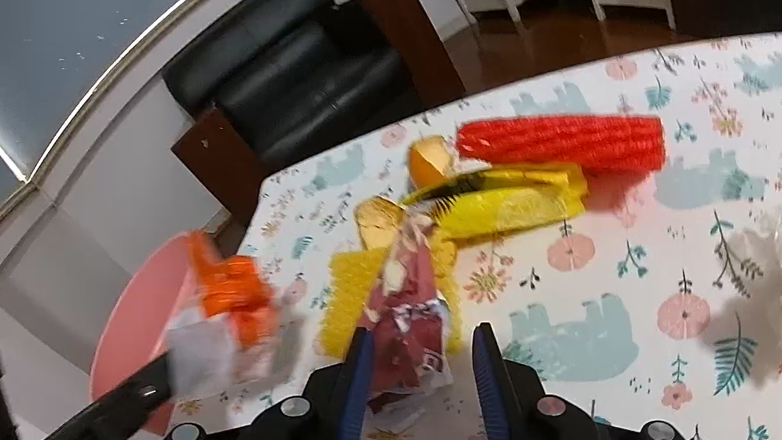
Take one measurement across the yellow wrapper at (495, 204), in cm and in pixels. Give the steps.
True size ≈ 3.1 cm
Edge pixels: (489, 169), (501, 232)
Size in pixels = √((501 - 489)² + (232 - 169)²) = 64 px
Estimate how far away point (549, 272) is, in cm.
16.2
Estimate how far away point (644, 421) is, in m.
0.103
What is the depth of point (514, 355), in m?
0.146
